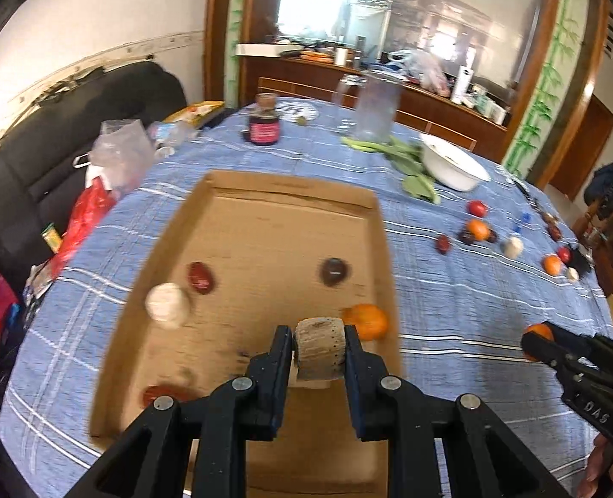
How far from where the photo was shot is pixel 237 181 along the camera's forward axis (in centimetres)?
30.1

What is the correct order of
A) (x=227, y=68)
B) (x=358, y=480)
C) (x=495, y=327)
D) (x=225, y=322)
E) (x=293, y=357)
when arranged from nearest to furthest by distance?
(x=293, y=357)
(x=358, y=480)
(x=225, y=322)
(x=495, y=327)
(x=227, y=68)

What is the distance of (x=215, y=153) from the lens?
38.2 cm

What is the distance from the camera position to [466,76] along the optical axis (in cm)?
68.5

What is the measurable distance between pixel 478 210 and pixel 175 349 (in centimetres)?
45.3

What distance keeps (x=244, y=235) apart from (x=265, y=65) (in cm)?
109.7

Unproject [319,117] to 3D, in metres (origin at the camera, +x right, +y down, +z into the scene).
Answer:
(0.027, -0.303, 0.552)

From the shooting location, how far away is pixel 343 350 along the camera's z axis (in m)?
0.101

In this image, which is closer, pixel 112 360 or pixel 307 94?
pixel 112 360

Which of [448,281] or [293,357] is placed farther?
[448,281]

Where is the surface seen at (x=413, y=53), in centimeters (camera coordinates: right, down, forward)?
(41.4, -78.8, 76.6)

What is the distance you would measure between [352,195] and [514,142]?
1.116 m

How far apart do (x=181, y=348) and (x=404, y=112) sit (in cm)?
103.2

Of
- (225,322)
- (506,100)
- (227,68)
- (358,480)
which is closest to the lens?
(358,480)

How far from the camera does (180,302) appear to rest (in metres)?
0.183

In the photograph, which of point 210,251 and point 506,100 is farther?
point 506,100

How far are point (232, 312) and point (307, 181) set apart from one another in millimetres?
168

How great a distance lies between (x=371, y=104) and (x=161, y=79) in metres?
1.083

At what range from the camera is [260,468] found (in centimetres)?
12.9

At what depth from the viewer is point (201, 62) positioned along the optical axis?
118.4 cm

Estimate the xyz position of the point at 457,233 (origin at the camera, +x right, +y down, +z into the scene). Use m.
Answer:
(0.216, -0.025, 0.333)

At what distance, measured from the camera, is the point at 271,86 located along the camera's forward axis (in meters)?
1.044

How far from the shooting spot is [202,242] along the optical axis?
26.2 centimetres
